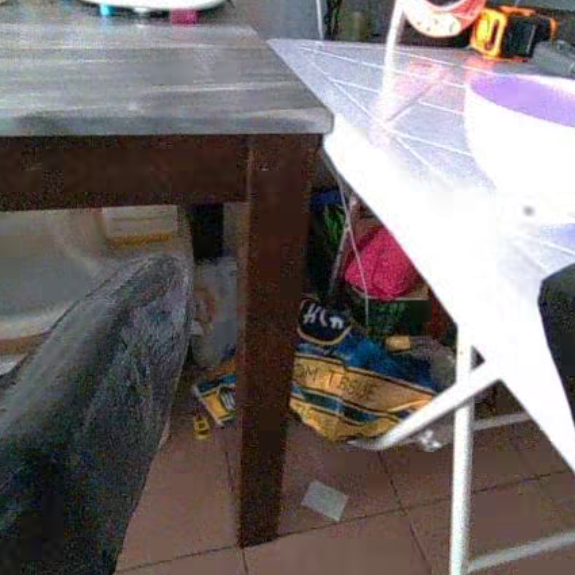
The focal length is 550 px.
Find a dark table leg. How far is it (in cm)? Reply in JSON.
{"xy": [273, 223], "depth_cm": 52.1}
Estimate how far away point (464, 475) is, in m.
0.693
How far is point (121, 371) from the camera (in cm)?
7.0
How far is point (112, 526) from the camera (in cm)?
7.0
